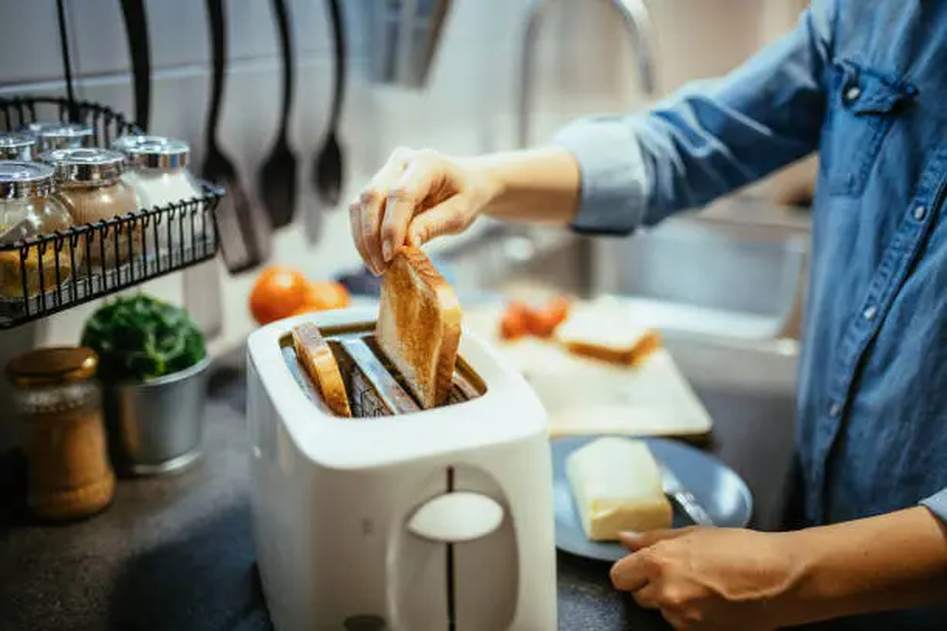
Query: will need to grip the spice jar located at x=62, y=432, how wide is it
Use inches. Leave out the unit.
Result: 2
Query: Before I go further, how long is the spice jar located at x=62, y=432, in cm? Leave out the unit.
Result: 12
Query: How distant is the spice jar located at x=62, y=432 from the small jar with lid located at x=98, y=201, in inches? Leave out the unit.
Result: 7
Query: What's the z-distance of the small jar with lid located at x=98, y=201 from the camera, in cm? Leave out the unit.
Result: 94
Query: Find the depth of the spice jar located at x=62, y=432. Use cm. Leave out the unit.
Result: 99
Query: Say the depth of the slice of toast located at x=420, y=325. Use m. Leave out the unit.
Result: 0.88
